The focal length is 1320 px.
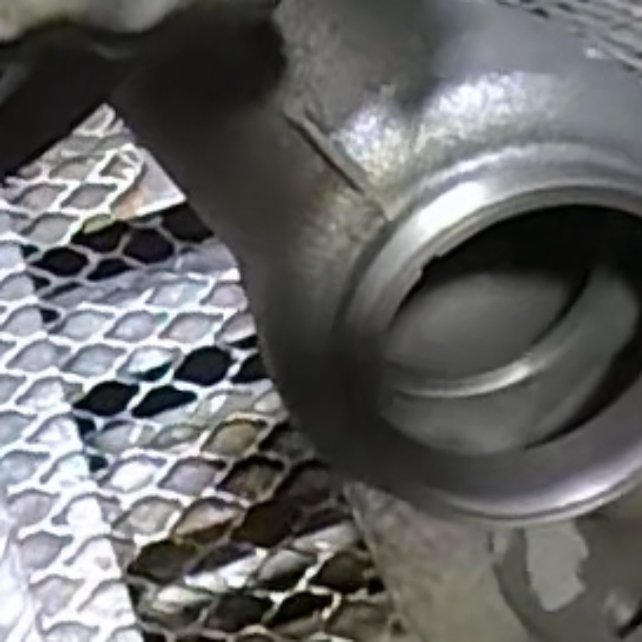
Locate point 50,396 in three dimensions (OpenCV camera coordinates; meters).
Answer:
(-0.113, 0.031, 0.549)

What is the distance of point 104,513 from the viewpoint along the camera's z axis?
0.520m

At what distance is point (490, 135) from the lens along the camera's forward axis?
0.328m

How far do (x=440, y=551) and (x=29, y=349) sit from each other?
19.7 cm

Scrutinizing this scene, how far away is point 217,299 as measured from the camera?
575 millimetres

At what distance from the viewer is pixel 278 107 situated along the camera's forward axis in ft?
1.077

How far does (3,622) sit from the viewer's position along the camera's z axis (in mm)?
593

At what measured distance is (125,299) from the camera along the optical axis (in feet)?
1.898

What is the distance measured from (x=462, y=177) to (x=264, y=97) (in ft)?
0.174

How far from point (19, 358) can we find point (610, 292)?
0.269 meters

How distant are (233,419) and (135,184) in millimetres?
138

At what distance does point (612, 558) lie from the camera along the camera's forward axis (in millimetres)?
437

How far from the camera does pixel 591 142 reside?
0.330m

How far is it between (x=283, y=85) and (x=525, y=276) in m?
0.171

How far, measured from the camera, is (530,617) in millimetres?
457

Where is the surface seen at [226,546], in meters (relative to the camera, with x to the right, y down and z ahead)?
(-0.037, 0.088, 0.514)

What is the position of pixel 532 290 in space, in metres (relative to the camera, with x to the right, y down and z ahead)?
(0.075, -0.011, 0.466)

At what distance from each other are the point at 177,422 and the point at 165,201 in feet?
0.399
